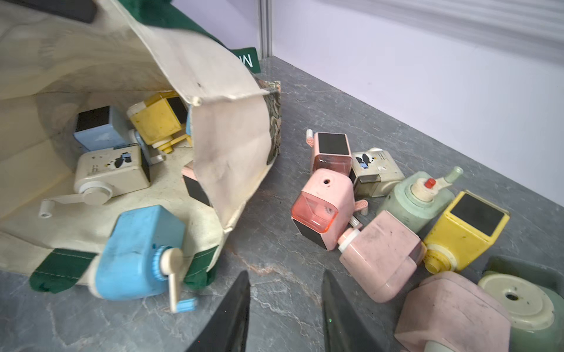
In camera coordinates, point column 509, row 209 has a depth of 31.7 cm.
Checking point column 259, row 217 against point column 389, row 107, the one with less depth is point column 259, row 217.
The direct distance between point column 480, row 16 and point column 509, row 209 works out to 29.6 cm.
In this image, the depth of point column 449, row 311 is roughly 16.7 cm.
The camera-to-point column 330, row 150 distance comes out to 28.2 cm.
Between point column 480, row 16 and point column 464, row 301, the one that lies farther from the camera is point column 480, row 16.
